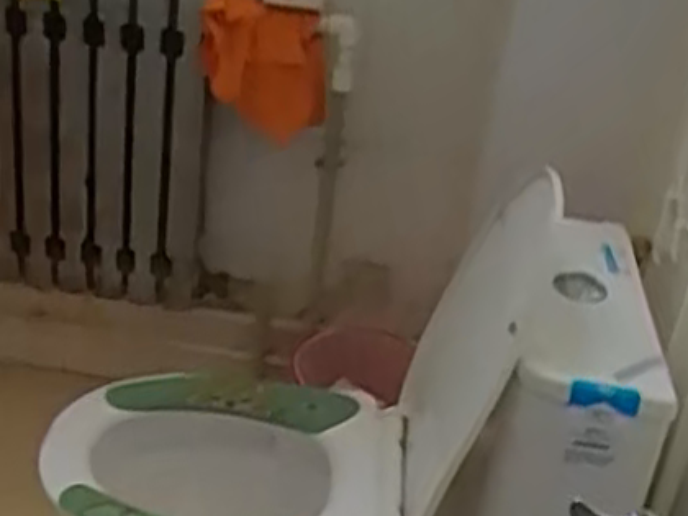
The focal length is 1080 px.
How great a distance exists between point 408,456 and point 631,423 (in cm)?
38.8

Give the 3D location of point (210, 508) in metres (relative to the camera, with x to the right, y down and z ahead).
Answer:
(-0.175, 0.328, 1.411)

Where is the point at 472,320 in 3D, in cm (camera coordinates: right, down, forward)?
(15.5, 7.5, 132.8)

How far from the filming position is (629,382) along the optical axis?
1068 millimetres

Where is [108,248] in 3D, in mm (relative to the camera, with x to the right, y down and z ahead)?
(-414, -17, 1881)

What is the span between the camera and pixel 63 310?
1.94 meters

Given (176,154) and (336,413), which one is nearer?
(336,413)

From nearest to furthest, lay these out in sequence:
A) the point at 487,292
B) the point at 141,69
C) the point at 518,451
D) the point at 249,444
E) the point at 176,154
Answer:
the point at 518,451 → the point at 487,292 → the point at 249,444 → the point at 141,69 → the point at 176,154

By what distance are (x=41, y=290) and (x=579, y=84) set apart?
1.03 metres

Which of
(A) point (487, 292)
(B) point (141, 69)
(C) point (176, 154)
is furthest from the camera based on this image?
(C) point (176, 154)

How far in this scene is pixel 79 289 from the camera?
1.92 metres

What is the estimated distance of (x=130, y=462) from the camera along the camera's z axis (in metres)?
1.41

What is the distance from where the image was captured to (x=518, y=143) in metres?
1.43

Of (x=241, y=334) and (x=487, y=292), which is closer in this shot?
(x=487, y=292)

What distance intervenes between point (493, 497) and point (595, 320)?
0.22 metres

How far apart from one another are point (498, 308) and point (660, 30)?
0.41m

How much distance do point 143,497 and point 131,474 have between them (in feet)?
0.11

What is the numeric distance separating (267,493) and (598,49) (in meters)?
0.71

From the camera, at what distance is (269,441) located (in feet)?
4.77

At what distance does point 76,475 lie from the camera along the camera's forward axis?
1403mm

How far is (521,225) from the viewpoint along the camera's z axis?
1254 mm

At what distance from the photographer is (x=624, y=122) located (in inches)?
54.71
